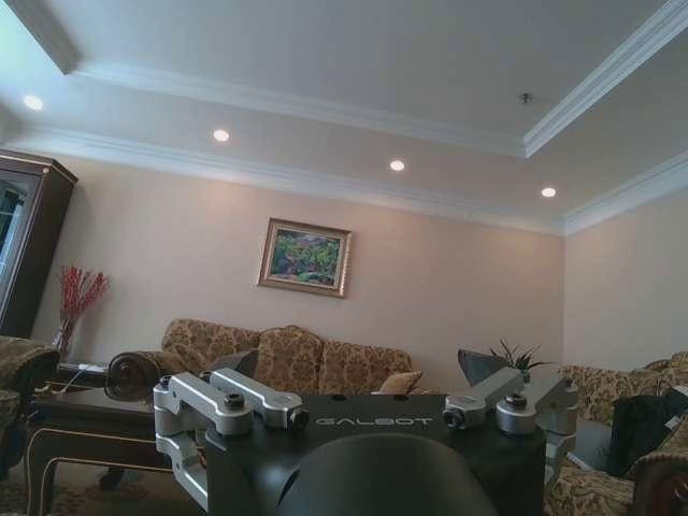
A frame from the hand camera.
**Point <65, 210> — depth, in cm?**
I'd estimate 358.3 cm.

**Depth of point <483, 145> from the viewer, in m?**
I'd estimate 3.156 m.

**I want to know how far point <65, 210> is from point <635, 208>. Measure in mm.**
Roughly 4734 mm.

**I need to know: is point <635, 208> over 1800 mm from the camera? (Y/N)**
Y

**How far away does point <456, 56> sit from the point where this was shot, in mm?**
I'd estimate 2433 mm.

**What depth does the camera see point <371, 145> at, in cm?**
Roughly 333.2 cm.

